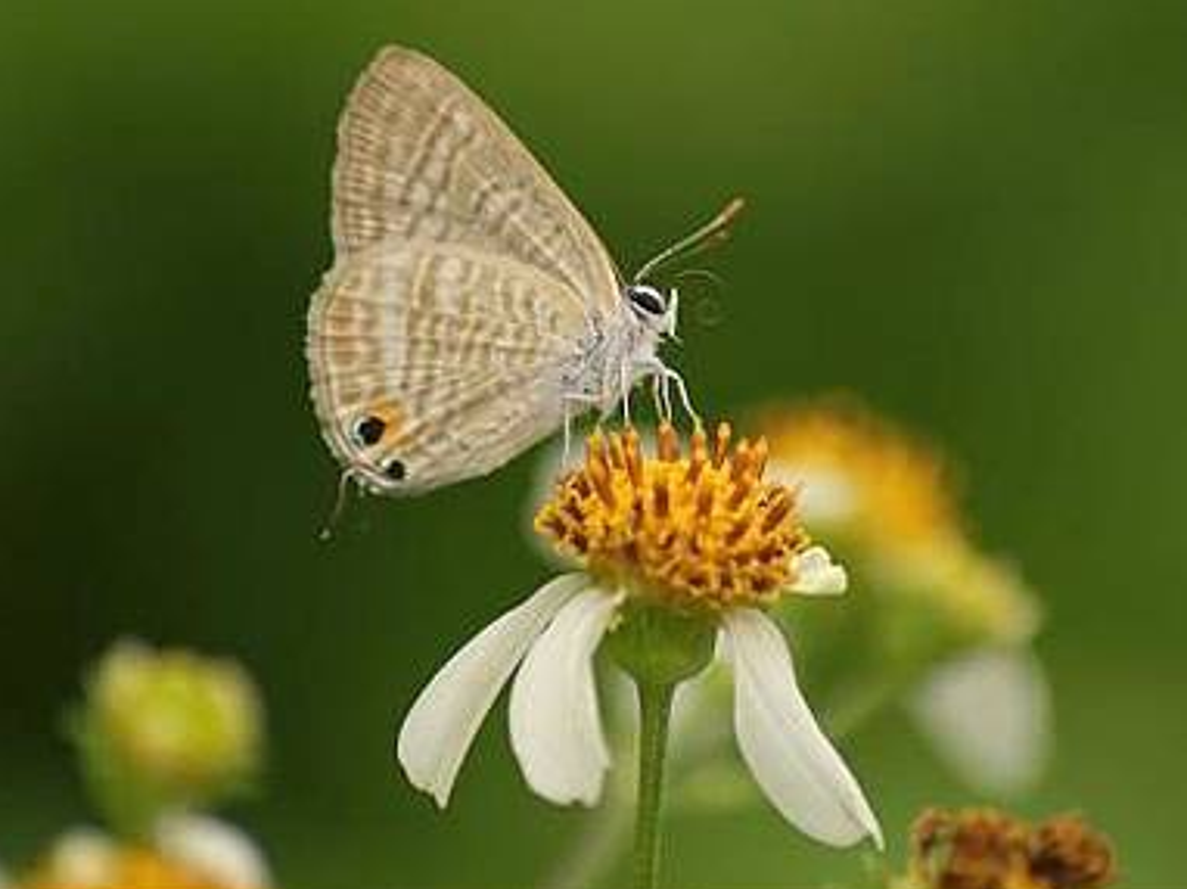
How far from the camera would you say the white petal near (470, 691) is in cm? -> 21.2 centimetres
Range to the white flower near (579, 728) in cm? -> 20.9 centimetres
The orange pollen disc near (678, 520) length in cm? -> 1.1 centimetres
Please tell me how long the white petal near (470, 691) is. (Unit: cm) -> 1.1 centimetres
